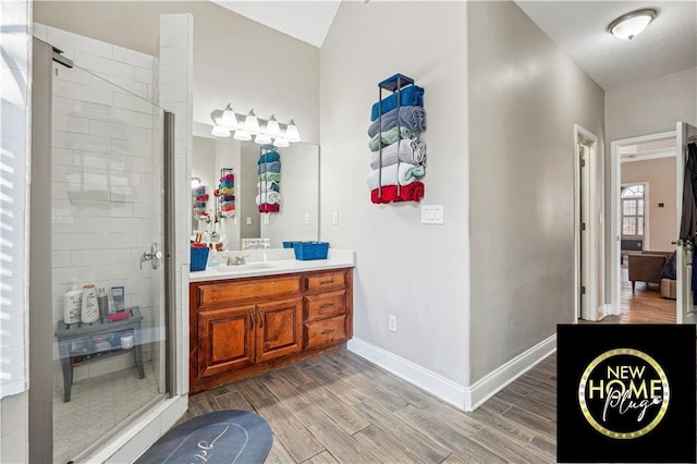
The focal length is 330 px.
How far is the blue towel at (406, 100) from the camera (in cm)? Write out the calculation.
Endpoints: (371, 109), (423, 93)
True size: about 36.3 cm
Size in pixels = sqrt((423 - 371)^2 + (109 - 93)^2) = 54 px
Depth = focal length * true size / size in pixels = 330 * 36.3 / 54 = 221.8 cm
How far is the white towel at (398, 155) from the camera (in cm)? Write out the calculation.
Endpoints: (371, 156), (426, 151)
True size: about 36.1 cm
Size in pixels = sqrt((426 - 371)^2 + (156 - 151)^2) = 55 px
Depth = focal length * true size / size in pixels = 330 * 36.1 / 55 = 216.6 cm
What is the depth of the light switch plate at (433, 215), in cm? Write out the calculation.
Endpoints: (420, 214), (444, 214)
True size: about 15.4 cm
Size in pixels = 444 - 420 = 24 px
Depth = focal length * true size / size in pixels = 330 * 15.4 / 24 = 211.8 cm
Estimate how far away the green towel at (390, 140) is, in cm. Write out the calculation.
Endpoints: (368, 148), (416, 132)
True size: about 34.7 cm
Size in pixels = sqrt((416 - 368)^2 + (148 - 132)^2) = 51 px
Depth = focal length * true size / size in pixels = 330 * 34.7 / 51 = 224.5 cm
